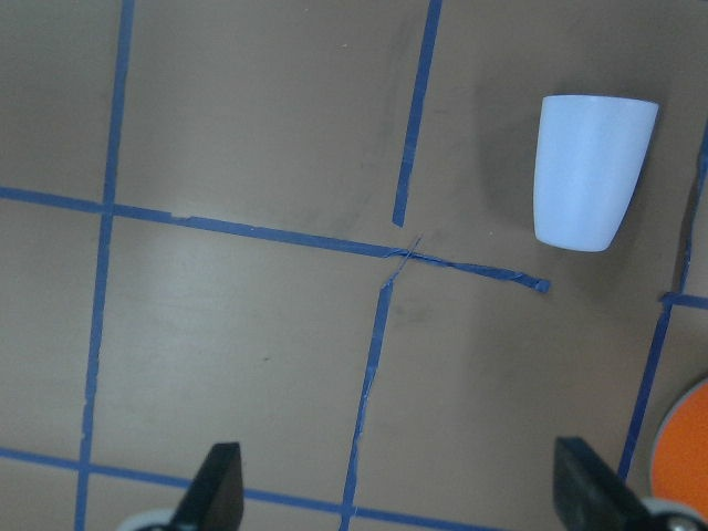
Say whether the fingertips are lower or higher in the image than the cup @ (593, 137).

lower

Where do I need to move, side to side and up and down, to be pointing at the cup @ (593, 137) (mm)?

right 153, up 124

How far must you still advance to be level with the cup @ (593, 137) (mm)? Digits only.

214

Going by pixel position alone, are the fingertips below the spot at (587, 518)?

no

